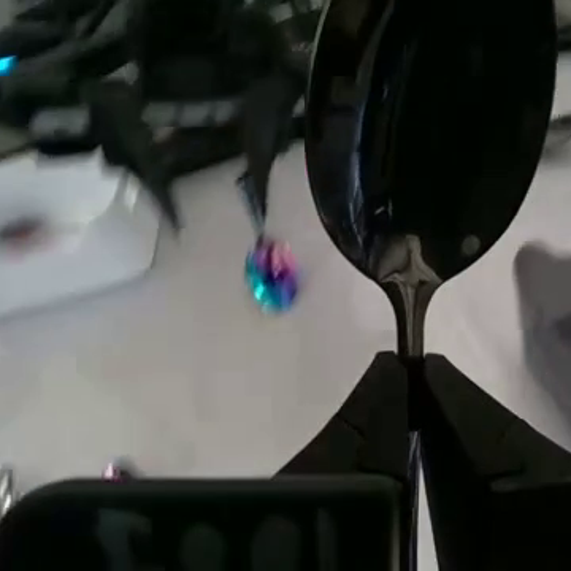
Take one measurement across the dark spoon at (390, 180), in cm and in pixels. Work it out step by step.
Physical size ~ 4.9 cm
Endpoints: (310, 180), (530, 180)
Size in the image = 530 - 310 = 220 px
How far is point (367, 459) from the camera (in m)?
0.063
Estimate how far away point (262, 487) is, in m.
0.035
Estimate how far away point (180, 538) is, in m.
0.035
